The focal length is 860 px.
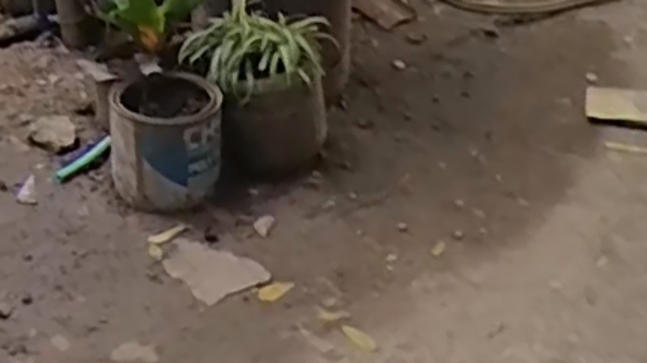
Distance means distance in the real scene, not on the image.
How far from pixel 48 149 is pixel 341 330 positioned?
0.561 metres

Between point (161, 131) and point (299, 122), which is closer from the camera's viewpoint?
point (161, 131)

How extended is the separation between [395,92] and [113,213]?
0.602 meters

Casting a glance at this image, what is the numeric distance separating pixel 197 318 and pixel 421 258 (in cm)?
33.9

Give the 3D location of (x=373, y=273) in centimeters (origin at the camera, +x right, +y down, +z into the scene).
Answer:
(6.6, 12.4, 114.8)

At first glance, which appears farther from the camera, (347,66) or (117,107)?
(347,66)

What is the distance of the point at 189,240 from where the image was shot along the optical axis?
45.50 inches

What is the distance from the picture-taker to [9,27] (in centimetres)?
165.4

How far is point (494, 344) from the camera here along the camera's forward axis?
39.90 inches

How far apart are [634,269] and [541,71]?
23.31 inches

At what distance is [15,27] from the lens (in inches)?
64.92

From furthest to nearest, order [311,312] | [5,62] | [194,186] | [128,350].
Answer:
[5,62] → [194,186] → [311,312] → [128,350]

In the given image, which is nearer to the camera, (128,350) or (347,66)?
(128,350)

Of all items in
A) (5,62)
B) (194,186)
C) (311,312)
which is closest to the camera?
(311,312)

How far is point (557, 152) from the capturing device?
139.3cm

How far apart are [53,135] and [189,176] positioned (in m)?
0.291

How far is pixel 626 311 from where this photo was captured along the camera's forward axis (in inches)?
42.67

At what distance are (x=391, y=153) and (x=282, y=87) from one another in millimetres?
268

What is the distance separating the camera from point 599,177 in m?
1.343

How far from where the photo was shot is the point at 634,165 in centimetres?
141.7

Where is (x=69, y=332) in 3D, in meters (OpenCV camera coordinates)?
(-0.305, 0.181, 1.017)

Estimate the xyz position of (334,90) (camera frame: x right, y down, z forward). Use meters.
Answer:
(0.019, -0.169, 1.595)

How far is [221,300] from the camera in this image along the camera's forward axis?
1059mm
